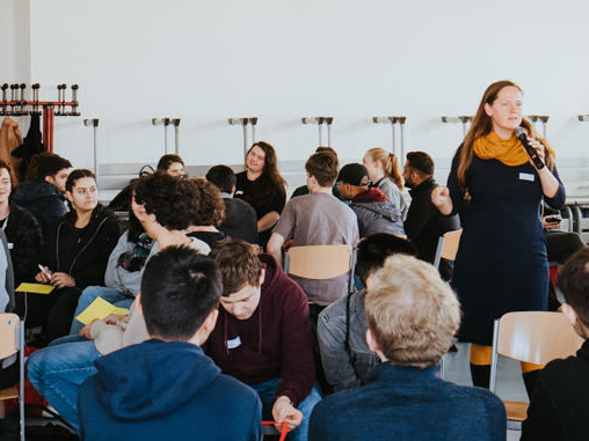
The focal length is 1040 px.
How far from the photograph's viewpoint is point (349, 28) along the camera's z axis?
9.91 metres

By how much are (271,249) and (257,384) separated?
7.15 ft

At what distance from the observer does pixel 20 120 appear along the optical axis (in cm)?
939

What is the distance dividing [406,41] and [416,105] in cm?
64

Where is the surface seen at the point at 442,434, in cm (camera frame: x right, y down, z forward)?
(28, 40, 197)

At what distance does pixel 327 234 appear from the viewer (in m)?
5.79

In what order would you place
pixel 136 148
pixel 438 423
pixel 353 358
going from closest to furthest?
pixel 438 423 < pixel 353 358 < pixel 136 148

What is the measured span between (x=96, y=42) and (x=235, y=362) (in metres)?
6.35

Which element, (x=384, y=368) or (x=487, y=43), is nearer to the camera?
(x=384, y=368)

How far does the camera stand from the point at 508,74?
1037 centimetres

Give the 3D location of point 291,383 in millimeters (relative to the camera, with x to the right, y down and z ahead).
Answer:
(-9, 515, 3322)

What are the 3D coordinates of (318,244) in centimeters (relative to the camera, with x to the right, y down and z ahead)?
(13, 13, 577)

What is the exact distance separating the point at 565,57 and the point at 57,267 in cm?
679

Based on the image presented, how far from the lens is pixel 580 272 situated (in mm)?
2510

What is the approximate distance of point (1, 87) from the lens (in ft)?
29.8

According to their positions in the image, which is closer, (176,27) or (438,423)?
(438,423)

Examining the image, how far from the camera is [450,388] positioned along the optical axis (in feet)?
6.75

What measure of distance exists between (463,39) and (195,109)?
2.75 m

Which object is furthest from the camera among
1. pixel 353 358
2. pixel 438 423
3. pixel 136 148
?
pixel 136 148

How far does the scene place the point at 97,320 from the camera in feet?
12.4

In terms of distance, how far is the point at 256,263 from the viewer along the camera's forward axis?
3256 millimetres

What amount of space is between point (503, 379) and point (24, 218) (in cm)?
285
